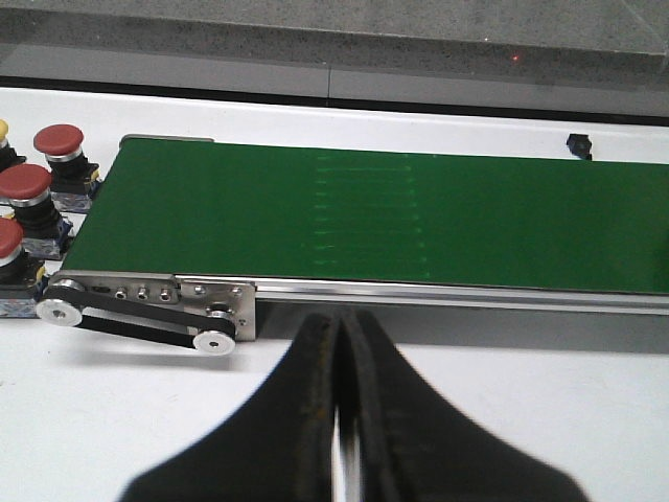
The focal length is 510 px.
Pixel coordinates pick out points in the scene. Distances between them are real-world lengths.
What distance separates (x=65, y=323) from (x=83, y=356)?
0.05 m

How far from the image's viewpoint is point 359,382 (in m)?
0.09

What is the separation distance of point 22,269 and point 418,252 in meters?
0.28

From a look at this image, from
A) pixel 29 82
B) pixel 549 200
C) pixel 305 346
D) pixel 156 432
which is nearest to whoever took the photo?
pixel 305 346

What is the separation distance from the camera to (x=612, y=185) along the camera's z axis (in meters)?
0.43

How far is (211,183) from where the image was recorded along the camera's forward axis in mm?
406

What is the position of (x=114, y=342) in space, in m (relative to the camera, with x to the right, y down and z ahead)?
(-0.163, 0.084, 0.380)

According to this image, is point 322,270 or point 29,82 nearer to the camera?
point 322,270

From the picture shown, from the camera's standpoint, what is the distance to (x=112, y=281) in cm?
33.5

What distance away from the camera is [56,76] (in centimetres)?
61.0

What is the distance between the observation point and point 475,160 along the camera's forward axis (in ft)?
1.46

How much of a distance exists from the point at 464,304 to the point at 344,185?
13.3cm

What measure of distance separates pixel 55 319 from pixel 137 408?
0.259 feet

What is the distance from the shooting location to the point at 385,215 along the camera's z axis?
0.39 m

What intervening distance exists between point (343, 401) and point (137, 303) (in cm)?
25.9

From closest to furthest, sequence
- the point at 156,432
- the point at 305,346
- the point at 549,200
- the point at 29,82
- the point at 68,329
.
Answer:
the point at 305,346
the point at 156,432
the point at 68,329
the point at 549,200
the point at 29,82

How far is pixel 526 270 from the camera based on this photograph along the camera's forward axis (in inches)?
14.16

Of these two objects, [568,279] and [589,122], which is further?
[589,122]

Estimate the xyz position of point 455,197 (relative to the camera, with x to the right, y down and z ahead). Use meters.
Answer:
(0.096, -0.025, 0.410)

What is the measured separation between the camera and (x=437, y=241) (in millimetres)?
375

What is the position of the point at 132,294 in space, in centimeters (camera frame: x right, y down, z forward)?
(-13.5, 4.4, 34.2)

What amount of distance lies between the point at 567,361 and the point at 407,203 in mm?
170

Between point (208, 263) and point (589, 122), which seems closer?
point (208, 263)
